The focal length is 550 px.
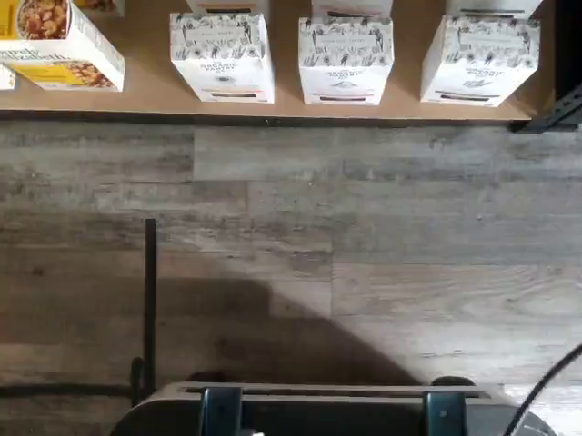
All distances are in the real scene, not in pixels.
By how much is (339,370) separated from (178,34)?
0.577m

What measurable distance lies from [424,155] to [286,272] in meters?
0.310

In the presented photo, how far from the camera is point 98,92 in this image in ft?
2.983

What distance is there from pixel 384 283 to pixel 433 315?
9.6 centimetres

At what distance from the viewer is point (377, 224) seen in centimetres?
93.7

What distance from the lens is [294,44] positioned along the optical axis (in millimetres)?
895

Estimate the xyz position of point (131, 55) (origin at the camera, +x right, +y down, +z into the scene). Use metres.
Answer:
(-0.277, -0.285, 0.914)

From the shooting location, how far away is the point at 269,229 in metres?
0.947

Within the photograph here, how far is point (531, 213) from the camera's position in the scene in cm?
92.7

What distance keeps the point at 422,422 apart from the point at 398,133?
1.733 feet

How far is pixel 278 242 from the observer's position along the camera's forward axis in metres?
0.945

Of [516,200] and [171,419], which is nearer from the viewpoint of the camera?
[171,419]

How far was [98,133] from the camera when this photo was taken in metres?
0.978

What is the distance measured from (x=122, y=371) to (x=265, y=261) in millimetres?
309

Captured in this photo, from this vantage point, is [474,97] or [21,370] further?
[21,370]

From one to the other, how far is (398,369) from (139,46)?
0.687 meters

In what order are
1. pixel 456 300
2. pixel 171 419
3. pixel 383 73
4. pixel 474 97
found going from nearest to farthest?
pixel 171 419, pixel 383 73, pixel 474 97, pixel 456 300

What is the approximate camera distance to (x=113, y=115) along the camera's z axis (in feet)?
3.137

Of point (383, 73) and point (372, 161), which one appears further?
point (372, 161)

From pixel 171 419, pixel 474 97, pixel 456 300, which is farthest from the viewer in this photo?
pixel 456 300

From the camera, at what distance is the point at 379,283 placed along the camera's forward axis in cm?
92.9

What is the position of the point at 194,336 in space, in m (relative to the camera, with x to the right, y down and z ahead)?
(-0.179, 0.186, 0.941)

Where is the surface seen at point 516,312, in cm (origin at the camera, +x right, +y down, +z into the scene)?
(36.2, 14.1, 91.5)
